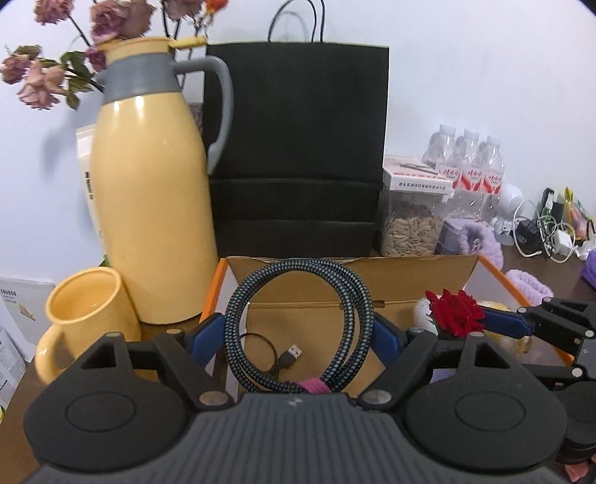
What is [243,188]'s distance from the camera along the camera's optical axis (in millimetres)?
385

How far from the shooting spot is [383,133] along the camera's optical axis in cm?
34.7

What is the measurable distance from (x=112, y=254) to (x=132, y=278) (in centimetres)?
3.6

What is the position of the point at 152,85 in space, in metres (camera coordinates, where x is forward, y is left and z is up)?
(0.206, 0.138, 0.156)

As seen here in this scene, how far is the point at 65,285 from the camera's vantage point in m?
0.229

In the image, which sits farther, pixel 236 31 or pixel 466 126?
pixel 466 126

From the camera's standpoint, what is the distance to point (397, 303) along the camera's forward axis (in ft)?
1.104

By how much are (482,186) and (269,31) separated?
493mm

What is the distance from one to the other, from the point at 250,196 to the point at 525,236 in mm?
631

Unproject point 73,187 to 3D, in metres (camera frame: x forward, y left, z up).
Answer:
(0.460, 0.495, 0.135)

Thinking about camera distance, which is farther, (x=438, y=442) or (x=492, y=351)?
(x=492, y=351)

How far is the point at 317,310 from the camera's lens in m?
0.326

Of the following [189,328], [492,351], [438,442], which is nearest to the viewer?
[438,442]

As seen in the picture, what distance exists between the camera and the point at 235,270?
0.301 metres

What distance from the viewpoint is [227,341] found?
0.427 ft

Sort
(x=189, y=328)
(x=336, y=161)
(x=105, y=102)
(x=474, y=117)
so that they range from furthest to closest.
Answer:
1. (x=474, y=117)
2. (x=336, y=161)
3. (x=189, y=328)
4. (x=105, y=102)

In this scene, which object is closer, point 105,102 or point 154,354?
point 154,354

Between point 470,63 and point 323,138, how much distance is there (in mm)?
385

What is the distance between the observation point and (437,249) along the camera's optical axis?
1.496ft

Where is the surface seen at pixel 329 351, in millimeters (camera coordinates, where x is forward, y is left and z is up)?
(274, -34, -107)

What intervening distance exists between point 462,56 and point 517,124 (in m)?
0.214

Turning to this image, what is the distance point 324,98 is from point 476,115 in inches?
14.19

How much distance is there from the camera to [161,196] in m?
0.239
